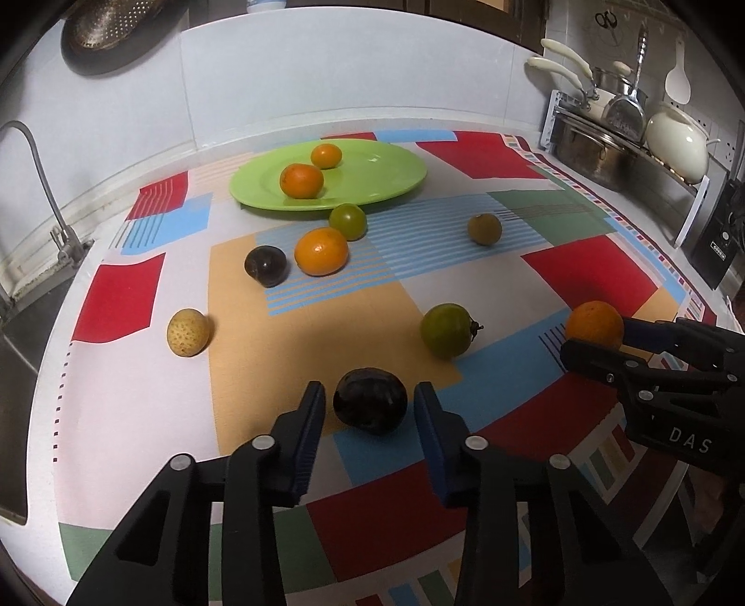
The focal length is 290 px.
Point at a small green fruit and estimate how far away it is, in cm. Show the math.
Pixel: (348, 220)
Opposite edges: (334, 208), (365, 234)
Apparent size = sqrt((365 - 334)**2 + (234 - 208)**2) = 40 px
Physical size ~ 3.0 cm
Depth = focal length * physical size / apparent size = 290 * 3.0 / 40 = 21.8 cm
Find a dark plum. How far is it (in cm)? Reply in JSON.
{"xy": [369, 412], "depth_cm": 10.6}
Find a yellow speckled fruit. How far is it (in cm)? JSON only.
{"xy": [187, 332], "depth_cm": 13.3}
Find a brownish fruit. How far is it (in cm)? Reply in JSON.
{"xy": [484, 229], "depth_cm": 20.2}
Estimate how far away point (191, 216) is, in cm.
25.2
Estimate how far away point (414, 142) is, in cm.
39.7
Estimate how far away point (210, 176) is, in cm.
31.2
